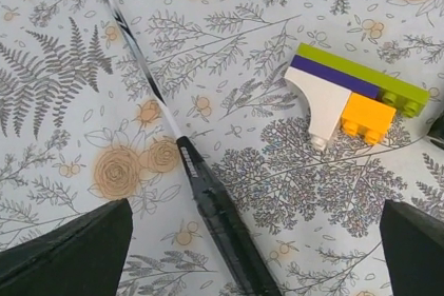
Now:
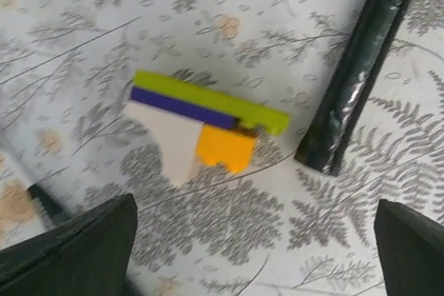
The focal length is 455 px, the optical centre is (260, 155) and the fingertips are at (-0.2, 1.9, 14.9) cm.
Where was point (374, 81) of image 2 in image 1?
out of view
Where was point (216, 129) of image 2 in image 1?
[363, 97]
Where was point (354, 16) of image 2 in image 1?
out of view
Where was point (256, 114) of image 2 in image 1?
[401, 88]
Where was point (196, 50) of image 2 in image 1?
[345, 44]
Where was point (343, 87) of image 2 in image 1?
out of view
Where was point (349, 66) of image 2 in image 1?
out of view
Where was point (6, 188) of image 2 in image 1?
[154, 141]
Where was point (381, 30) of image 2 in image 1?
out of view
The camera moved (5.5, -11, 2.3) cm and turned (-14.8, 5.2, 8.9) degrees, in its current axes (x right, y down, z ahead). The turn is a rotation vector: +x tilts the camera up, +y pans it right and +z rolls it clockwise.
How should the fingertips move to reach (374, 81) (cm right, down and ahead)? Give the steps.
In image 1: out of view, so can't triangulate
Depth by eye ≈ 26.5 cm
Right of the camera = (x − centre x) × depth / focal length = (374 − 260) × 26.5 / 455 = 6.6 cm
Down from the camera = (y − centre y) × depth / focal length = (81 − 155) × 26.5 / 455 = -4.3 cm
Offset = (right, down, depth) − fingertips = (6.6, -4.3, 26.5) − (-0.2, 1.9, 14.9) = (6.8, -6.2, 11.6) cm
Between the fingers? no
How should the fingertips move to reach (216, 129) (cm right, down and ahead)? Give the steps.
In image 1: (363, 97)
Lens distortion: small
Without the rotation = (363, 97) rotated by (14.8, -5.2, -8.9) degrees = (306, -40)
Parallax in y = -40 − 129 = -169 px
Pixels from centre = -40 − 155 = -195 px
Depth = (focal length × move down − pixels from centre × move ahead) / parallax = (455 × (-11) − (-195) × 2.3) / (-169) = (-5005 − (-448.5)) / (-169) = -4556.5 / (-169) = 27.0 cm
Right of the camera = (x − centre x) × depth / focal length = (216 − 260) × 27.0 / 455 = -2.6 cm
Down from the camera = (y − centre y) × depth / focal length = (129 − 155) × 27.0 / 455 = -1.5 cm
Offset = (right, down, depth) − fingertips = (-2.6, -1.5, 27.0) − (-0.2, 1.9, 14.9) = (-2.4, -3.4, 12.1) cm
Between the fingers? no
